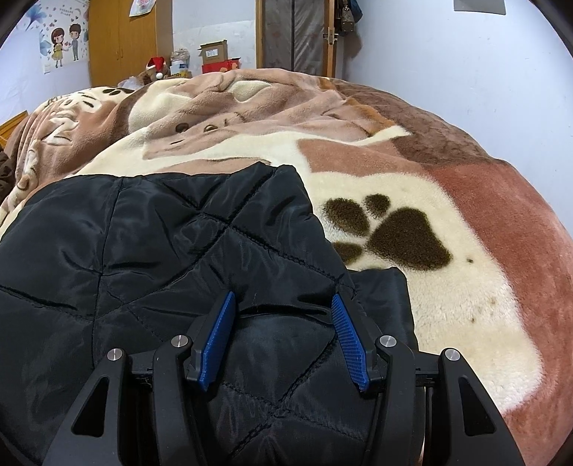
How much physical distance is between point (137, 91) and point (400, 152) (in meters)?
0.663

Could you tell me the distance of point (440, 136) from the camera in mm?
309

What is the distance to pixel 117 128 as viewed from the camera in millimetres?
411

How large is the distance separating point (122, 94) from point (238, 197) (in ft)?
2.259

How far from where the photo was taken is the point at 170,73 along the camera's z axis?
1606 millimetres

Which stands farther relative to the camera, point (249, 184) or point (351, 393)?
point (249, 184)

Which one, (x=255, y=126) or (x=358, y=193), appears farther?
(x=255, y=126)

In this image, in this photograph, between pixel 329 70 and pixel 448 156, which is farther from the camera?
pixel 329 70

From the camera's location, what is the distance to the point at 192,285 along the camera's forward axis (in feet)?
0.407

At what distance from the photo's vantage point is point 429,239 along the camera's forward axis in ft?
0.559

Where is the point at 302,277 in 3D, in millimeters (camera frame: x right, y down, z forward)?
(9, 24, 121)

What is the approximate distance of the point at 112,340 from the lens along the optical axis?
9.3 centimetres

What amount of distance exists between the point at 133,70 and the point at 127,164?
2.078m

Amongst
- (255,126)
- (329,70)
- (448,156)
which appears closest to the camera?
(448,156)

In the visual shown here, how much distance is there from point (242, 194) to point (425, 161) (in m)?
0.253

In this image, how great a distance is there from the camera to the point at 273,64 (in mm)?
2250

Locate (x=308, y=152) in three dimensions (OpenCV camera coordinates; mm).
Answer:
(31, -110, 299)

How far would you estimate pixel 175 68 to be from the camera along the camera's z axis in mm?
1680

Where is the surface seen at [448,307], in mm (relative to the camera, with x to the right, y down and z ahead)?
(114, 51, 125)

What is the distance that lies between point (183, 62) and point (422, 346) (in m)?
2.797

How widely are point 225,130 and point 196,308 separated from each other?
1.211ft

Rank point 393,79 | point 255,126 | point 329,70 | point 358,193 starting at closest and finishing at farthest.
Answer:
point 358,193 < point 255,126 < point 393,79 < point 329,70

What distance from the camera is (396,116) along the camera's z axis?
0.381m
